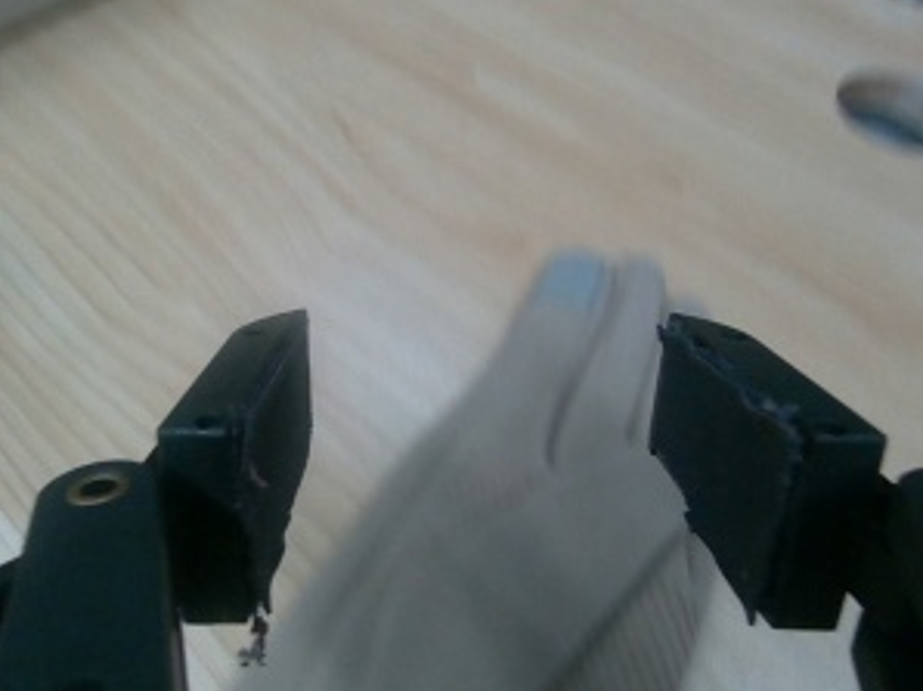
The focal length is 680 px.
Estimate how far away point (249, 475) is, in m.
0.074
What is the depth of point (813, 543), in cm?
7.2
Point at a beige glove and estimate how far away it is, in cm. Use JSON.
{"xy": [506, 590], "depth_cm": 16.9}
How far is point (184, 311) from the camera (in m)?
0.215
